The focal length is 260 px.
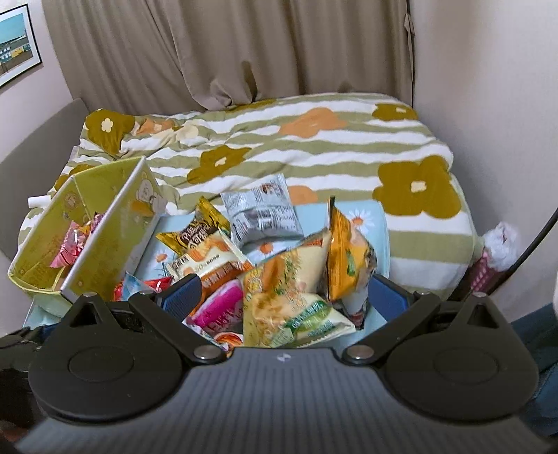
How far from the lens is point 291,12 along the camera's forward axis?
3.436ft

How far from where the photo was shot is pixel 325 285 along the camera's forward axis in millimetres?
230

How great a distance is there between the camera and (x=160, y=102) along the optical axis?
1415 millimetres

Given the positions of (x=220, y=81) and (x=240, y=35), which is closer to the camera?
(x=240, y=35)

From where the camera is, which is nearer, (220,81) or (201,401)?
(201,401)

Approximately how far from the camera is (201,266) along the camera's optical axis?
0.319 m

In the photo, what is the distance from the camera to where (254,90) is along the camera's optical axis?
1.333 m

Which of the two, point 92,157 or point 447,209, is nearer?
point 447,209

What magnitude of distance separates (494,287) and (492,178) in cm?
39.5

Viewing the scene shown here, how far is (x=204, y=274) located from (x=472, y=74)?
1004 mm

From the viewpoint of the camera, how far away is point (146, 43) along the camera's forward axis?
109.5 centimetres

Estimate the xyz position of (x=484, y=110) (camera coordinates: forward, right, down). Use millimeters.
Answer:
(620, 679, -347)

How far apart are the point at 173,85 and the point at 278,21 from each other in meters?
0.719

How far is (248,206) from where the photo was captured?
376mm

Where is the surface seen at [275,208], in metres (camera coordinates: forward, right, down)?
(0.389, -0.010, -0.008)

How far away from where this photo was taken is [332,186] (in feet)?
2.440

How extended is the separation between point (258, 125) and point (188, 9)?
765mm

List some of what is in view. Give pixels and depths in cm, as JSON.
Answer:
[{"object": "yellow-green packet", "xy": [295, 297], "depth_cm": 18.8}, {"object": "orange packet", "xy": [345, 259], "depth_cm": 24.9}]
